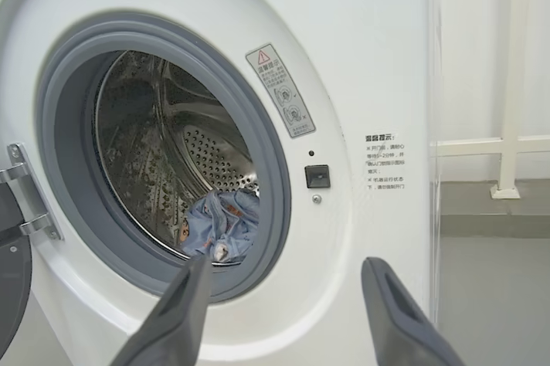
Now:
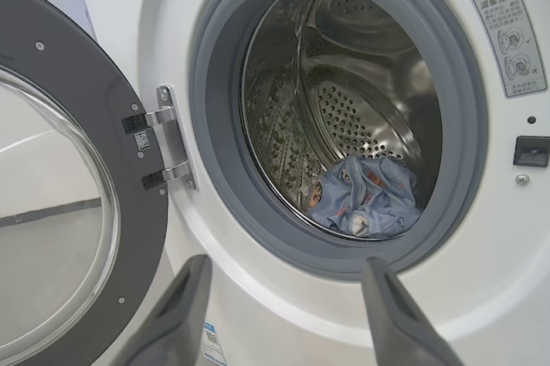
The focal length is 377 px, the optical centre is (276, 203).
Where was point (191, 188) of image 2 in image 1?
[56, 239]
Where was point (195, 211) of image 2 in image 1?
[62, 259]
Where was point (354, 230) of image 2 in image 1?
[218, 257]
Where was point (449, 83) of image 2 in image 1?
[249, 129]
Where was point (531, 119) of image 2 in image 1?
[311, 152]
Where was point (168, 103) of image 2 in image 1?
[20, 160]
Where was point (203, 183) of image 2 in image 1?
[67, 232]
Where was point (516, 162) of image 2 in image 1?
[309, 186]
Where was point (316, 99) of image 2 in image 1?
[183, 142]
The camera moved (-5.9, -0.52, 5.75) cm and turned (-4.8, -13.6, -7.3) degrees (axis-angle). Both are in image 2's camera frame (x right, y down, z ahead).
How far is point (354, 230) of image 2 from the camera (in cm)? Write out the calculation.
Match in image 1: (218, 257)
Lens distortion: small
With the camera's turn undone = (218, 257) rotated by (4.8, 13.6, 7.3) degrees = (304, 223)
Parallax in x = 304 - 354 = -50 px
Pixels from centre = 304 - 276 = 28 px
Depth = (focal length * move right - pixels from centre * move ahead) / parallax = (377 * (-5.9) - 28 * 5.75) / (-50) = (-2224.3 - 161) / (-50) = -2385.3 / (-50) = 47.7 cm
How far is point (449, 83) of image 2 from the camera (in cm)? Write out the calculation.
Match in image 1: (249, 129)
Lens distortion: small
With the camera's turn undone = (249, 129) rotated by (4.8, 13.6, 7.3) degrees = (351, 97)
Parallax in x = 351 - 449 = -98 px
Pixels from centre = 351 - 276 = 75 px
Depth = (focal length * move right - pixels from centre * move ahead) / parallax = (377 * (-5.9) - 75 * 5.75) / (-98) = (-2224.3 - 431.25) / (-98) = -2655.55 / (-98) = 27.1 cm
